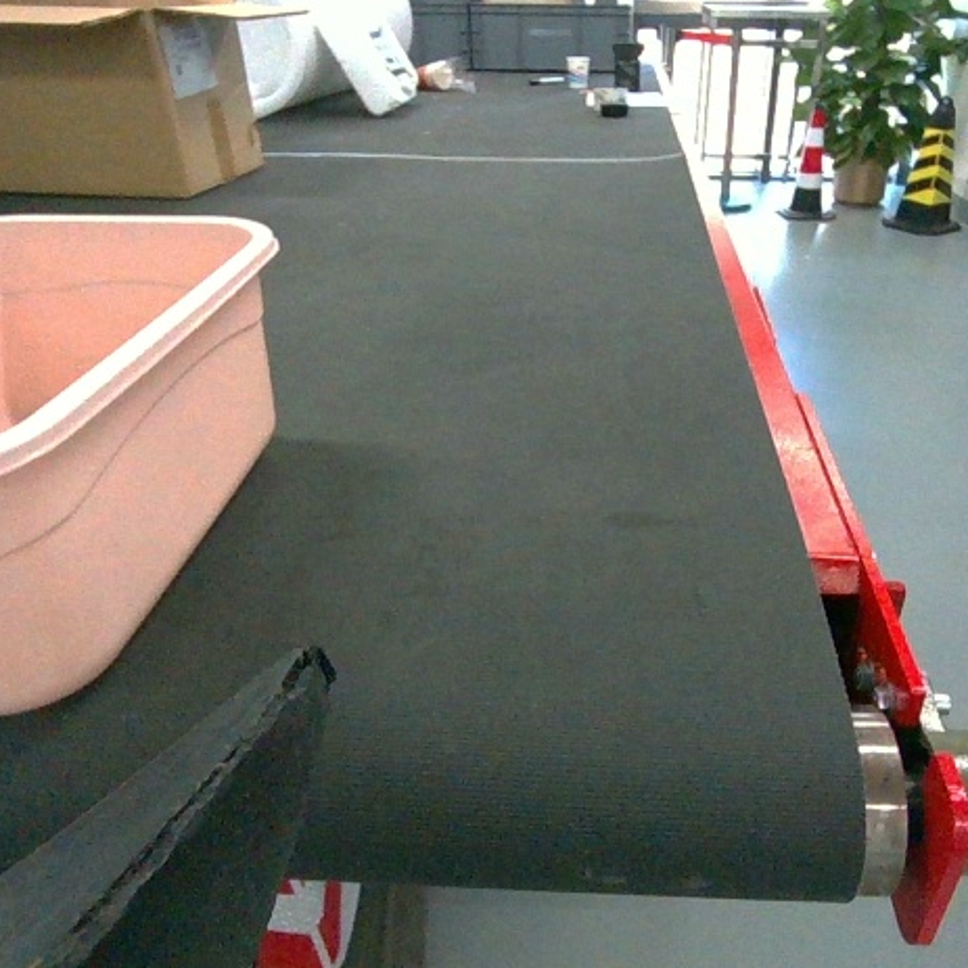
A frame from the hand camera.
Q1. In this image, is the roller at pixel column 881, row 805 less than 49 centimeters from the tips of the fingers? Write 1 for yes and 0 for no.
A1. 1

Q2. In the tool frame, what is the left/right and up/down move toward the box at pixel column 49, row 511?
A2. You'd move 22.7 centimeters left and 10.6 centimeters down.

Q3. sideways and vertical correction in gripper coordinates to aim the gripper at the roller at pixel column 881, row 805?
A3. Go 12.2 centimeters right and 24.5 centimeters down.

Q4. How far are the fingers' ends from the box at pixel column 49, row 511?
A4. I estimate 32.3 centimeters.

